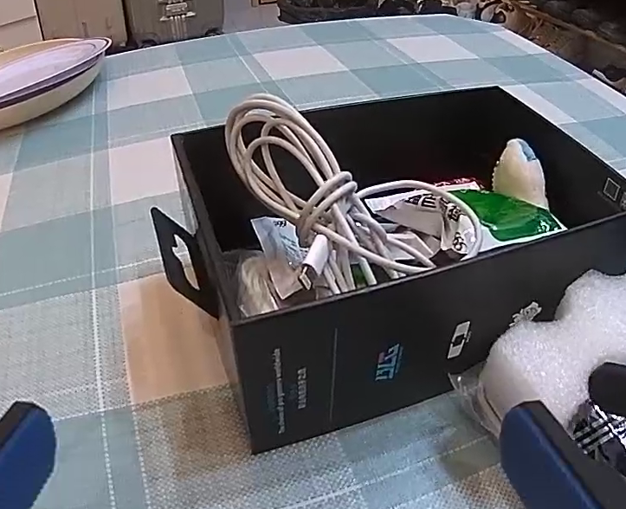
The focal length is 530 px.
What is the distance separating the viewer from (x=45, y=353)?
0.222m

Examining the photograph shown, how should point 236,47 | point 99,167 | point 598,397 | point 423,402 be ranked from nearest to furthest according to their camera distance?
point 598,397, point 423,402, point 99,167, point 236,47

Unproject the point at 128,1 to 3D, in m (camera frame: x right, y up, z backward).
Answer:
(-0.621, 0.871, -1.596)

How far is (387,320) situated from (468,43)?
490 millimetres

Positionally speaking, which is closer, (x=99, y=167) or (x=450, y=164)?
(x=450, y=164)

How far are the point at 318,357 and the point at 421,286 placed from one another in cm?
3.8

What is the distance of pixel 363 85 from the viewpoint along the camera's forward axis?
45.0 cm

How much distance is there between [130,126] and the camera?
394 mm

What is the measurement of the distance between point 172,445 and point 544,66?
515 mm

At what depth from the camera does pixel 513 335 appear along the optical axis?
0.175m

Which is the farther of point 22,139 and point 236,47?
point 236,47

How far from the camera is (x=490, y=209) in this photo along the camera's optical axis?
0.741ft

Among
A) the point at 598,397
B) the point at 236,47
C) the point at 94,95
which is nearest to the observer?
the point at 598,397

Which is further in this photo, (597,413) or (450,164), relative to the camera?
(450,164)

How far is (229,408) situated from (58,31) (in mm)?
1799

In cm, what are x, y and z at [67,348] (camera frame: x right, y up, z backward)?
(-11.3, -4.4, -22.5)

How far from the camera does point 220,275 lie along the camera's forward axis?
158 mm

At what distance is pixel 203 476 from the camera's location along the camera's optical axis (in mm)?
182

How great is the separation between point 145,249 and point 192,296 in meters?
0.115

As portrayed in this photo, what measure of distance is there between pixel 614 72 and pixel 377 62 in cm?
133.5

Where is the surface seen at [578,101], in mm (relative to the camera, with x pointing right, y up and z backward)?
(251, 142, -440)

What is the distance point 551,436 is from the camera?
3.66 inches

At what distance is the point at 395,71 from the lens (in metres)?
0.475
